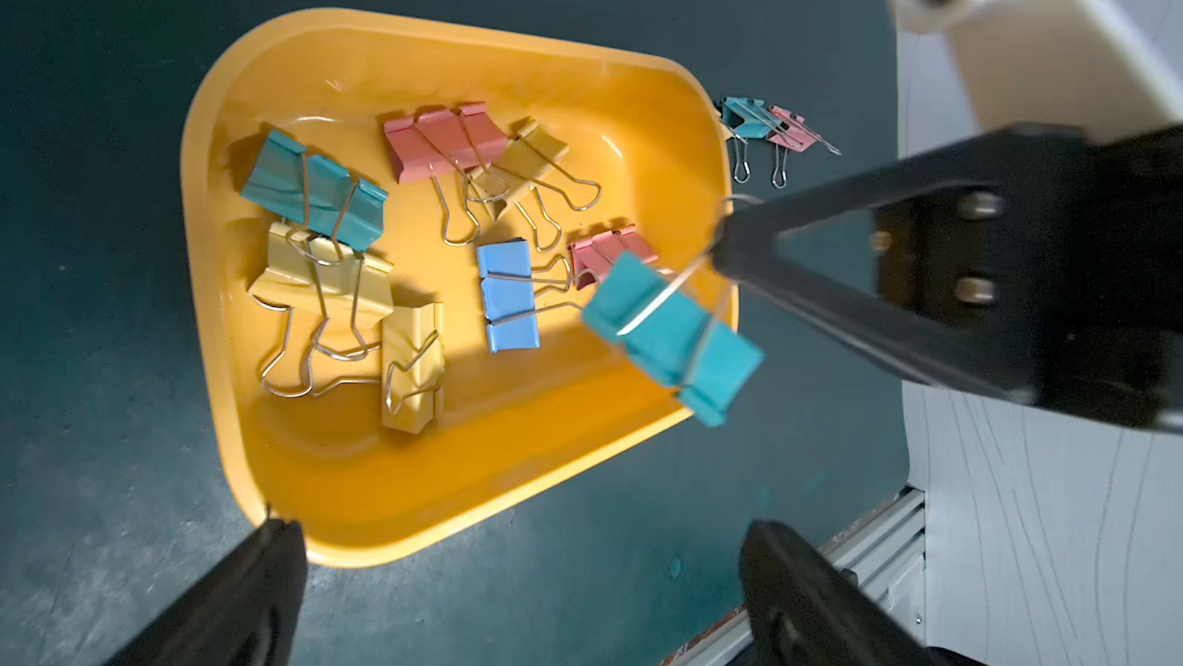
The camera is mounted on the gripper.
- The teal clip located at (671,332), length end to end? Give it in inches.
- I'd say 1.8 inches.
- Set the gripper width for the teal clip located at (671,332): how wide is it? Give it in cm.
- Close to 2.3 centimetres.
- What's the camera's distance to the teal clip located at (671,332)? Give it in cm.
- Around 13.7 centimetres.
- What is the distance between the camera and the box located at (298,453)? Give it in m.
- Close to 0.195 metres.
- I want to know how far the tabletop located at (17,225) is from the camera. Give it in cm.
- Its depth is about 15.5 centimetres.
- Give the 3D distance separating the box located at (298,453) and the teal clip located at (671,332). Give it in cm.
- Around 15.1 centimetres.
